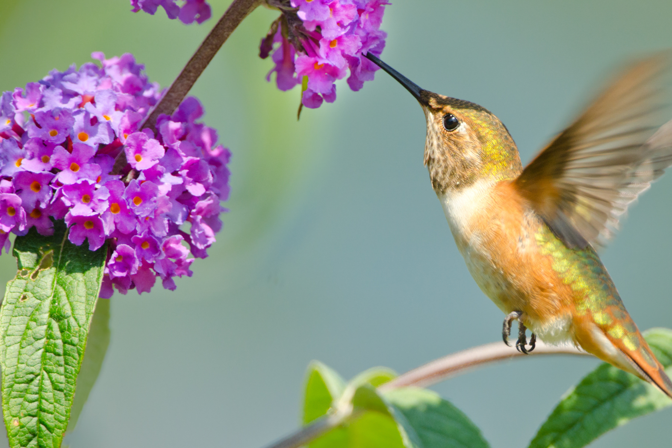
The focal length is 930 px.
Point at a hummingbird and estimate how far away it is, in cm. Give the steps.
Pixel: (561, 205)
Opposite edges: (555, 343), (627, 64)
Span in pixels = √((627 − 555)² + (343 − 64)²) = 288 px
Actual span ≈ 5.1 cm
Depth = focal length × actual span ÷ span in pixels = 930 × 5.1 ÷ 288 = 16.5 cm
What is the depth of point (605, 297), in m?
0.172
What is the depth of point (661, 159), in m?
0.159
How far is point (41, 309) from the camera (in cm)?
13.1
